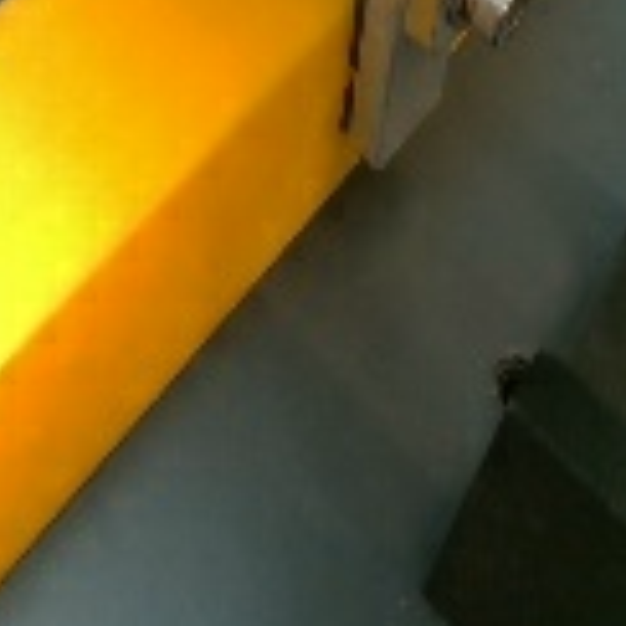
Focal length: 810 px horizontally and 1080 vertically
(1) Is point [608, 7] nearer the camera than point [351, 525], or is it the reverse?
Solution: Going with point [351, 525].
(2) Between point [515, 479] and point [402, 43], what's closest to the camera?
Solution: point [515, 479]
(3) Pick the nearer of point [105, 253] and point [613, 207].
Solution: Should be point [105, 253].
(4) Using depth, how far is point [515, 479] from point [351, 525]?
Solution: Just about 4.3 centimeters.
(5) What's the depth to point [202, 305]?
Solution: 12.6 centimeters, roughly.
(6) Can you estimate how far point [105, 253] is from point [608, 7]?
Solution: ~12.5 centimeters
